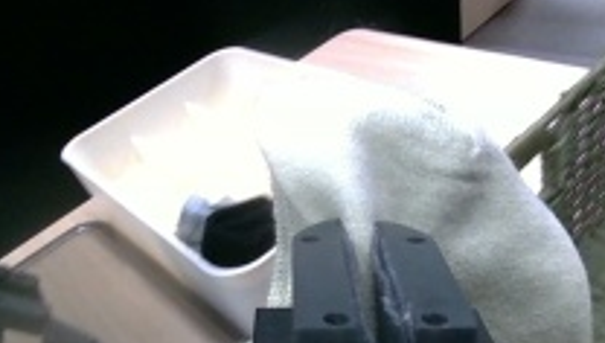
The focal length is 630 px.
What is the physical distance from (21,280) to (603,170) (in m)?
0.352

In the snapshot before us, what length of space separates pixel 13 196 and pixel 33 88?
216mm

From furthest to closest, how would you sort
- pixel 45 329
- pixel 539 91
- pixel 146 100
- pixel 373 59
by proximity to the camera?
pixel 373 59
pixel 146 100
pixel 539 91
pixel 45 329

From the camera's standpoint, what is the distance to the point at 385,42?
72.5cm

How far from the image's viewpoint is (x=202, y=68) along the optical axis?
0.629 metres

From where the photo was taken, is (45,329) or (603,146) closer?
(45,329)

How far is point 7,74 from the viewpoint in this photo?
1.194m

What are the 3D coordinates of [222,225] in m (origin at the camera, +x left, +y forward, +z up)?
(0.048, 0.377, -0.033)

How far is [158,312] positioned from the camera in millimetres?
462

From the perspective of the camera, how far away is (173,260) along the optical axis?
44.3 cm

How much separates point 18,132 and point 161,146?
750mm

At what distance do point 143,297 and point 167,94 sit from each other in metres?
0.217

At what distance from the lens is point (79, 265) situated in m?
0.542

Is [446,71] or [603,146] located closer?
[603,146]

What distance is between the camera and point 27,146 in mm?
1249

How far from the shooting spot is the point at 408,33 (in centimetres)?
158.4

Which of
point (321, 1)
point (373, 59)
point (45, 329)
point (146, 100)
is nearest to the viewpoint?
point (45, 329)

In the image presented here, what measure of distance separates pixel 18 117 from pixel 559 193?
1116mm

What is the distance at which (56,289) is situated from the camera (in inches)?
20.59

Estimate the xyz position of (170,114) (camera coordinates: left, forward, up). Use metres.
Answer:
(0.127, 0.615, 0.053)

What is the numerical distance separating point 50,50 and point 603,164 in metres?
1.116

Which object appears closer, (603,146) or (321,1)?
(603,146)

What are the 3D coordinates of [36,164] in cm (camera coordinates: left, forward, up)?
(53.3, 126.9, 1.3)
